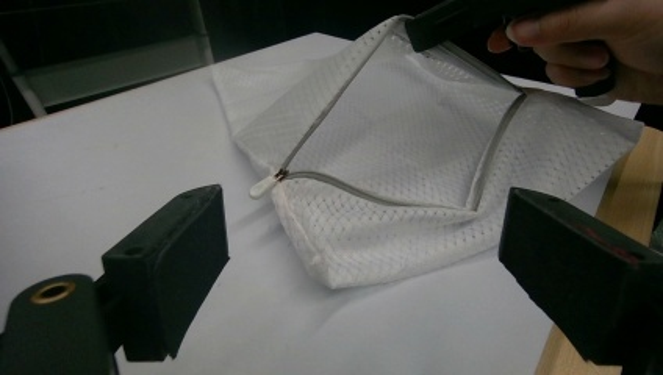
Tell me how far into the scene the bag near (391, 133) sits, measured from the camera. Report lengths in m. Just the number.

0.338

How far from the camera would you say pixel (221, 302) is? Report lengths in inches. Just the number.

7.8

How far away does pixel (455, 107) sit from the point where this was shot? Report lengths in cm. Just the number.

38.3

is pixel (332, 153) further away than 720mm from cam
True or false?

false

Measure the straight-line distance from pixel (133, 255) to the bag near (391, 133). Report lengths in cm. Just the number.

30.0

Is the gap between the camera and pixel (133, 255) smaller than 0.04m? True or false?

false

